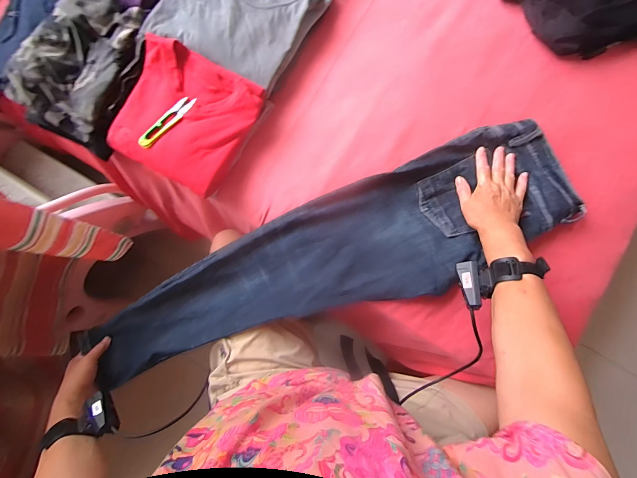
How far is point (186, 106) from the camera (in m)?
0.487
